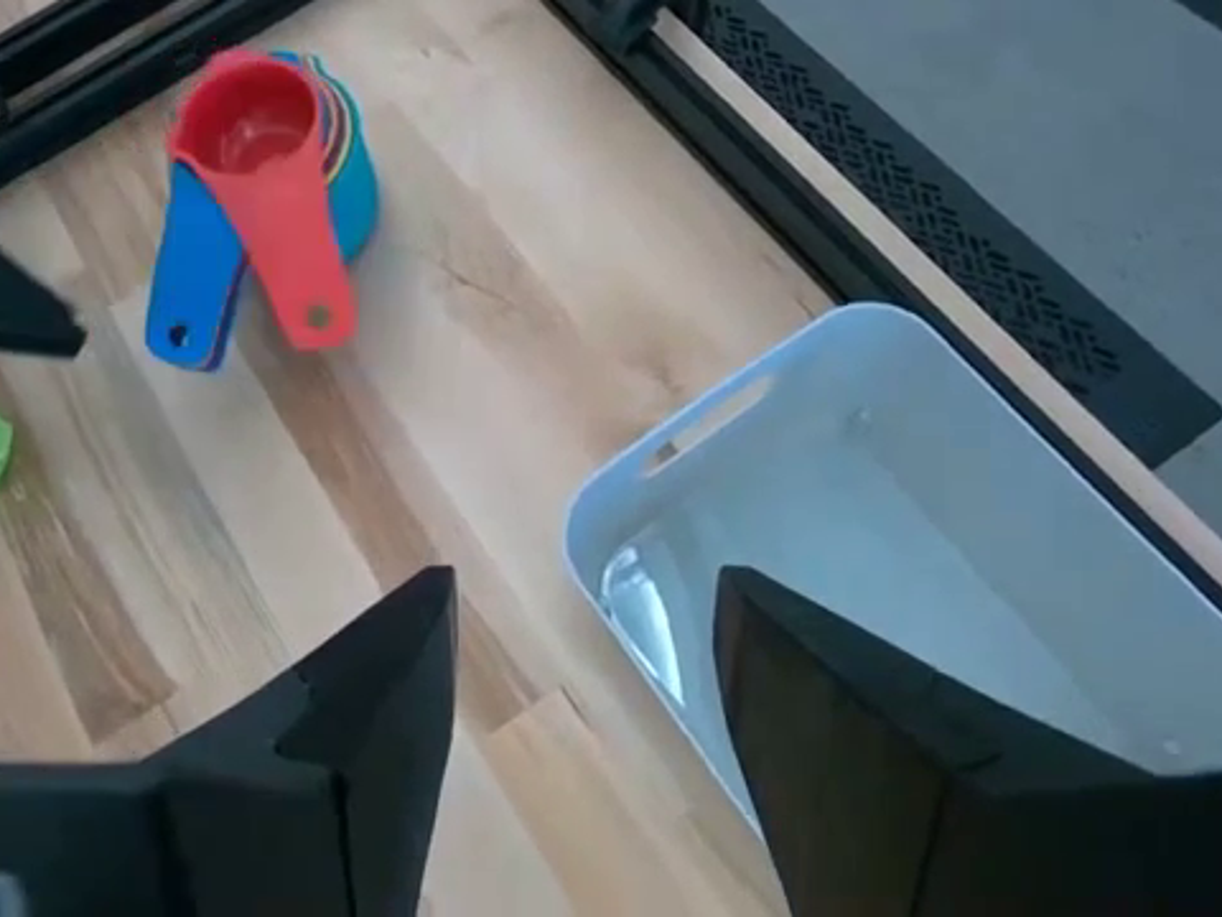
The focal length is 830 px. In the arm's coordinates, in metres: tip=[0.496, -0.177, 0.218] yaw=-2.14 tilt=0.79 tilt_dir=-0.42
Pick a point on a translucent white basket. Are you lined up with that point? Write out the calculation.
Translucent white basket: at (910, 561)
Spot straight below the gripper: (624, 747)
Gap right in the picture ≈ 0.111 m
Gap up in the picture ≈ 0.066 m
Picture right, in the arm's axes = (cos(yaw), sin(yaw)) = (cos(-2.14), sin(-2.14)) = (-0.539, -0.842)
Picture up, in the arm's axes = (-sin(yaw), cos(yaw)) = (0.842, -0.539)
Move = gap right * picture right + gap up * picture up = 0.111 * (-0.539, -0.842) + 0.066 * (0.842, -0.539) = (-0.004, -0.129) m
New position = tip + move = (0.496, -0.177) + (-0.004, -0.129) = (0.492, -0.306) m
Length of the move = sqrt((-0.004)^2 + (-0.129)^2) = 0.129 m
Lined up (within 0.02 m)? 0.129 >= 0.02, so no
